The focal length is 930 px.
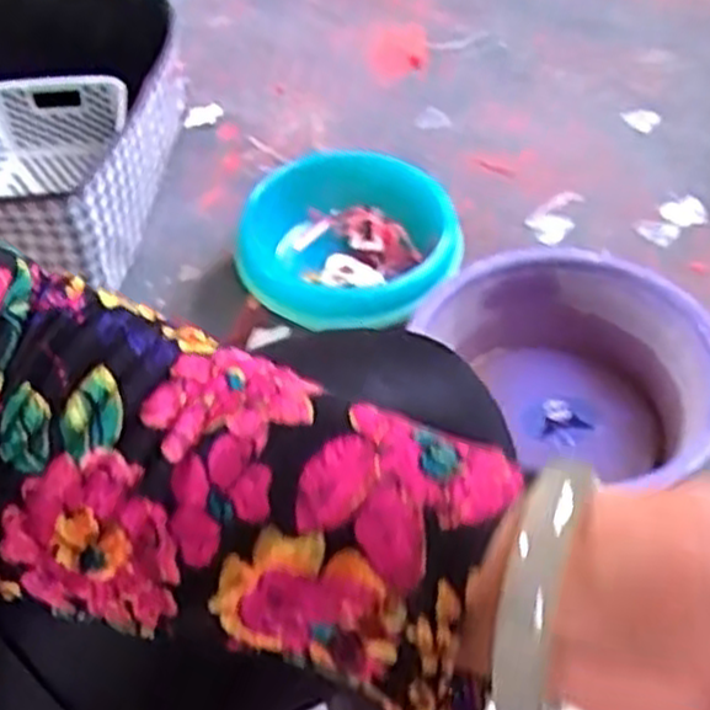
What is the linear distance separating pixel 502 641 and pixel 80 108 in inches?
47.16

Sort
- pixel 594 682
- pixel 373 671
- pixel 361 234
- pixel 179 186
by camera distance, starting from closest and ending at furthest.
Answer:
pixel 594 682 → pixel 373 671 → pixel 361 234 → pixel 179 186

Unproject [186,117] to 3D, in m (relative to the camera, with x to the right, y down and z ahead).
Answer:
(-0.246, -0.347, 1.351)

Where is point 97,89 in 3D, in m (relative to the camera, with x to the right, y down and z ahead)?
(-0.353, -0.365, 1.268)

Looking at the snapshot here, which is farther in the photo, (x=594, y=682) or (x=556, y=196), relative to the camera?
(x=556, y=196)

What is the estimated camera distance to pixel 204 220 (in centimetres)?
121.1

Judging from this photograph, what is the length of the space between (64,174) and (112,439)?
110.7 cm

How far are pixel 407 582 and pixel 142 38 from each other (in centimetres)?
113.7

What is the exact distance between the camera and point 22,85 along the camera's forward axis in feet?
4.171

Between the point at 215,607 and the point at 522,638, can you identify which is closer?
the point at 522,638

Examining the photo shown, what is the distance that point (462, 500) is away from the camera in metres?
0.246

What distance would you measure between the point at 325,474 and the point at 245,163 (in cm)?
111.4

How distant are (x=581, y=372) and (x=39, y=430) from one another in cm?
75.4

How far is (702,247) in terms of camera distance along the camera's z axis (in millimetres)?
1076

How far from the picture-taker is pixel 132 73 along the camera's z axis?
1.237 m

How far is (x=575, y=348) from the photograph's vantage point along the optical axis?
977mm

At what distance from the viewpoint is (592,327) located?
0.970 meters

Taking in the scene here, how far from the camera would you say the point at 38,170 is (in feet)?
4.310

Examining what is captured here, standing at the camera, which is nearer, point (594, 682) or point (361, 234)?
point (594, 682)

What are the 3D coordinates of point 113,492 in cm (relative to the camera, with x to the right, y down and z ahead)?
(-7.6, 4.3, 29.0)

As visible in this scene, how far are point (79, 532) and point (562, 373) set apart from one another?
0.752 meters

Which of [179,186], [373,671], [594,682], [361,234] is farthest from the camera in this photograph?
[179,186]

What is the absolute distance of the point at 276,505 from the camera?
26.8cm
